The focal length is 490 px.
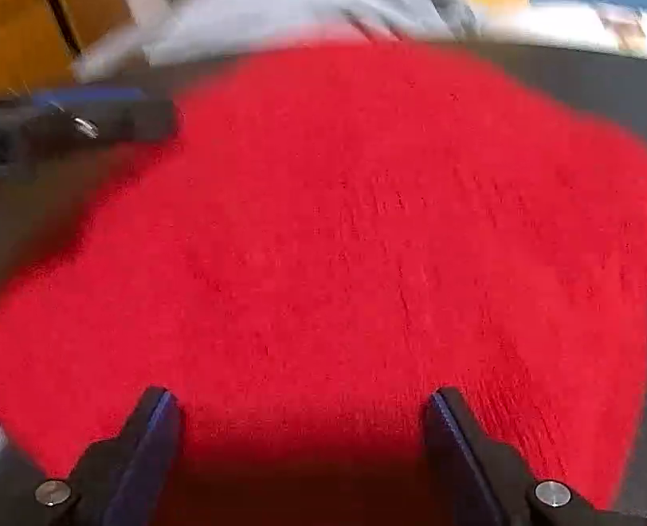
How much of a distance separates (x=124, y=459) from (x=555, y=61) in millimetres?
421

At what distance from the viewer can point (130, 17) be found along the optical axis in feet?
4.863

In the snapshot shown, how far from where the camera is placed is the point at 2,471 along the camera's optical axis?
0.167 meters

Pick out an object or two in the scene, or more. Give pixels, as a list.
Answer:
- sweater (341, 248)

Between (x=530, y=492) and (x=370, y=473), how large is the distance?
0.067 metres

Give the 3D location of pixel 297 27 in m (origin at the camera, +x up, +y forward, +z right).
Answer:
(0.387, 0.741, -0.039)

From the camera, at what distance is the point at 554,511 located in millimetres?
69

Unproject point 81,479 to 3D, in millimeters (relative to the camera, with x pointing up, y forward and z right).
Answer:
(-40, 77, -44)

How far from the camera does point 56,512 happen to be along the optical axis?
6.5 cm

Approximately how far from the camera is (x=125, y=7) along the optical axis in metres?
1.452

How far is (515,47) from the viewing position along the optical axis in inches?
15.70

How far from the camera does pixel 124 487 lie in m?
0.079

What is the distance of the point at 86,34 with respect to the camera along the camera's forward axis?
1.310m
